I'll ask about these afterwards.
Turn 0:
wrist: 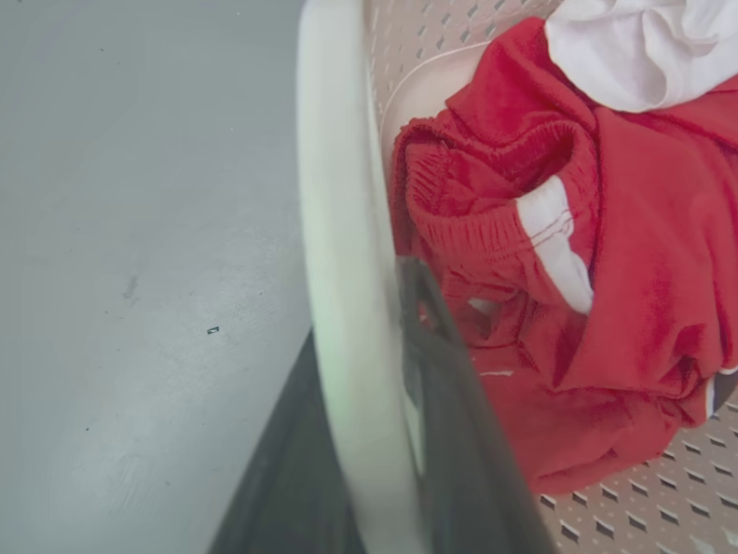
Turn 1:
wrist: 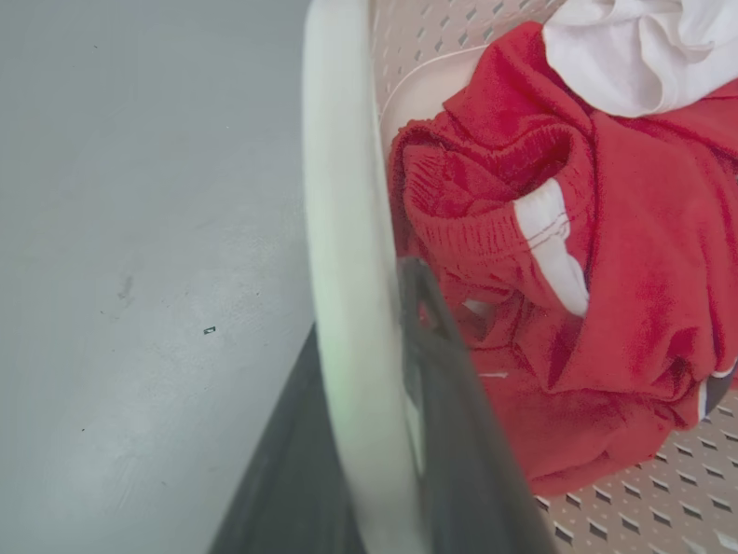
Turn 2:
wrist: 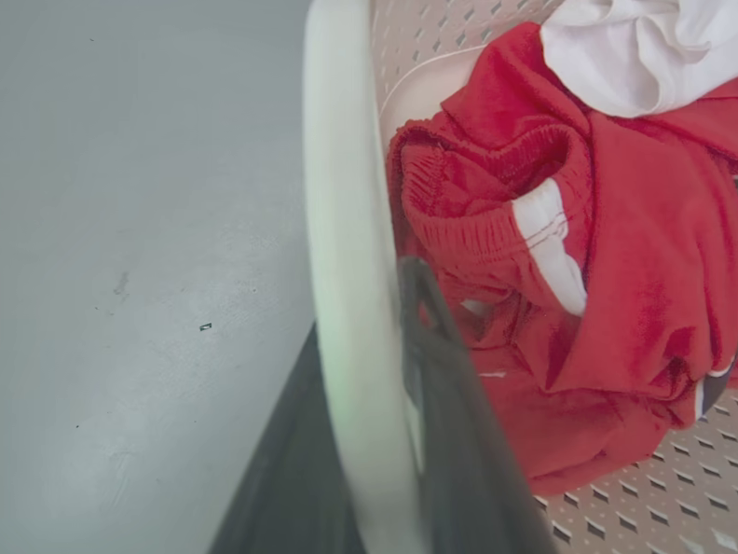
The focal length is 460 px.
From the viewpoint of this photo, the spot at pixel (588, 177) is 209 millimetres away.
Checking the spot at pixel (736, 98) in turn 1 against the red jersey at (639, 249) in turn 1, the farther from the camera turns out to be the spot at pixel (736, 98) in turn 1.
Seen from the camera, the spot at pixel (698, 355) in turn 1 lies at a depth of 201 millimetres.
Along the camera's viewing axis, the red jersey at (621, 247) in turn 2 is 197 millimetres out.
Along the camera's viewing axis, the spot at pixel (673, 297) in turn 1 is 194 millimetres out.
